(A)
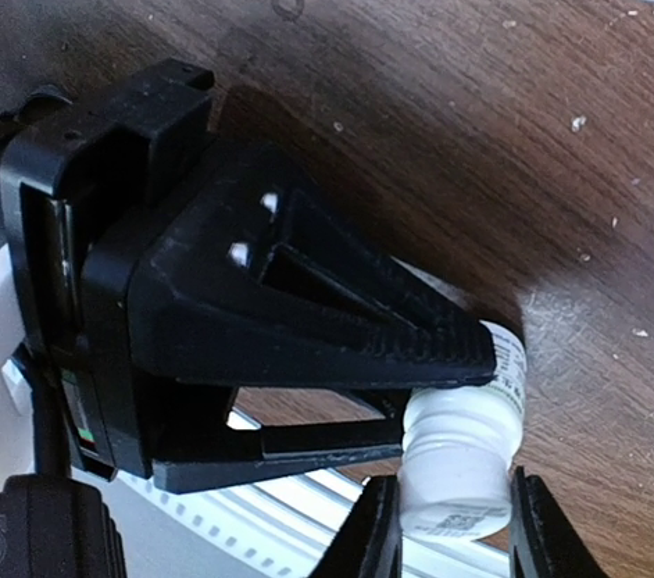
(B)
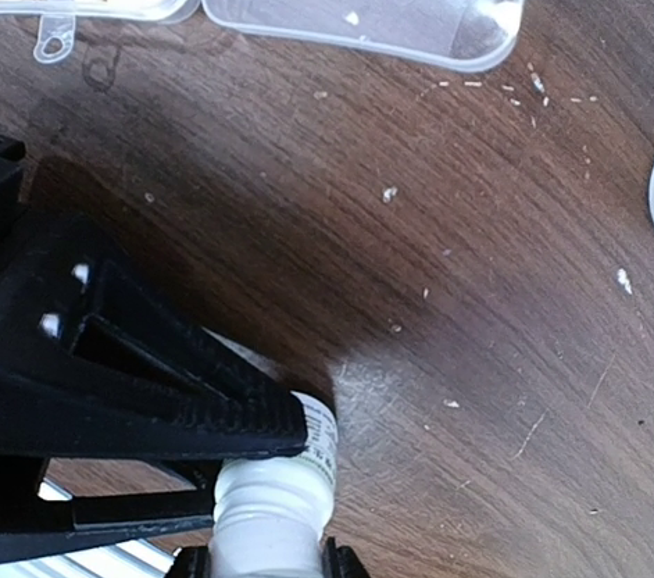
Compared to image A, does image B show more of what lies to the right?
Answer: yes
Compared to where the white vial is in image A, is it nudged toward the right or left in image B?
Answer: left
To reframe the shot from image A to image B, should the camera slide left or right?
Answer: right
